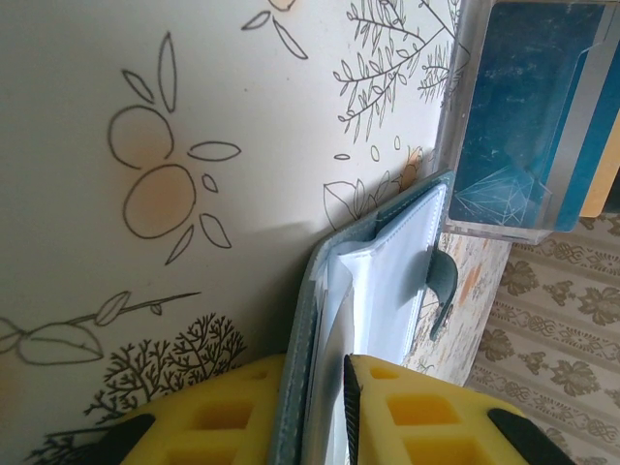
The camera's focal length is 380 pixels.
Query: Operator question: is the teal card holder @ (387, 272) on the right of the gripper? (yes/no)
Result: Yes
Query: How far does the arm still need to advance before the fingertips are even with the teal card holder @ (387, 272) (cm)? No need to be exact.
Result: 4 cm
